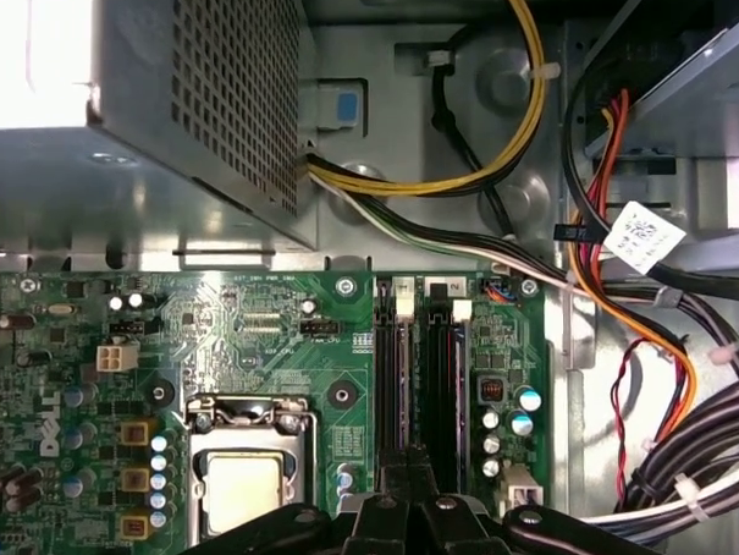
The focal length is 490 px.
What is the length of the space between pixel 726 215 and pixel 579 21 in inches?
3.91

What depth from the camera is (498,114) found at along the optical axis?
0.205 meters

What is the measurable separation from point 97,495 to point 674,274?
22.1 centimetres

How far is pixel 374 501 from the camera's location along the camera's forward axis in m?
0.109

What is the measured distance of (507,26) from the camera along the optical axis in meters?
0.205

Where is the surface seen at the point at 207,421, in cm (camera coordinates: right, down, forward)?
(-6.4, 5.7, 19.2)

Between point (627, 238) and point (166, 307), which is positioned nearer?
point (627, 238)

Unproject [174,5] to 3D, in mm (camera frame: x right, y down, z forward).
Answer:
(-30, -42, 75)

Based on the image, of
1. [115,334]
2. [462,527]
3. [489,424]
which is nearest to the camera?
[462,527]

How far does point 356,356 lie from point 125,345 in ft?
0.299

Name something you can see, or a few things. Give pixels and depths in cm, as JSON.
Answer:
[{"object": "processor socket", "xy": [244, 483], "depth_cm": 18.7}]

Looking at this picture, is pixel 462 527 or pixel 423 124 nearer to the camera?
pixel 462 527

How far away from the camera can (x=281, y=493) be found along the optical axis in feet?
0.612

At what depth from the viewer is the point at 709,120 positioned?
154 mm

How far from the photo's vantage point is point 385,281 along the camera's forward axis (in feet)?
0.628

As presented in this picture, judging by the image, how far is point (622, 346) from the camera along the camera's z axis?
199mm

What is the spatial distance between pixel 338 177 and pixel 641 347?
0.145 metres

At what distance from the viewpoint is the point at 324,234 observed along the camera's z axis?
0.207m
